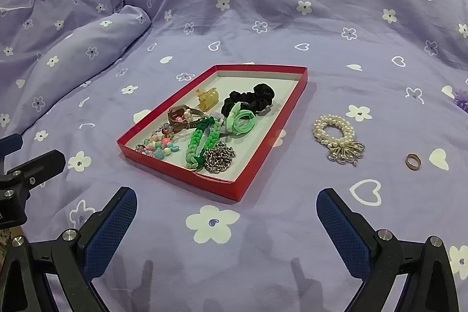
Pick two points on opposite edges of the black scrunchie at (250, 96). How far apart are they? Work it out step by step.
Physical size ≈ 8.6 cm
Edges: (221, 109), (274, 94)
Size in the image = √((274 − 221)² + (109 − 94)²) = 55 px
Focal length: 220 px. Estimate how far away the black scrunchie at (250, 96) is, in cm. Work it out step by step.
Distance = focal length × physical size / size in the image = 220 × 8.6 / 55 = 34.4 cm
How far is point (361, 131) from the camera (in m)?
0.251
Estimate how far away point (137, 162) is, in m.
0.280
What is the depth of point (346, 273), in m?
0.111
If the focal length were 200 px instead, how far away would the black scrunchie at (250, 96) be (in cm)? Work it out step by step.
Distance = focal length × physical size / size in the image = 200 × 8.6 / 55 = 31.3 cm
